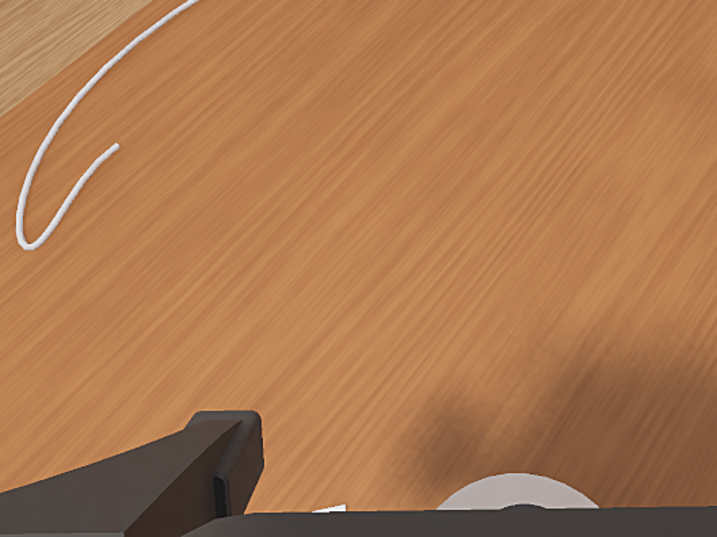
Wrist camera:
Compute the distance from the fingertips to the spot at pixel (388, 223). Answer in centimetres.
Answer:
28.8
How far away is the spot at pixel (75, 132) from the hand's fingertips, in centimetres?
Answer:
41.2
How far must the arm move sideways so the gripper is aligned with the spot at pixel (304, 220), in centimetres? Positive means right.
Answer:
-8.3
Depth of the spot at pixel (304, 220) from the viewer, in centimetres?
Answer:
40.7
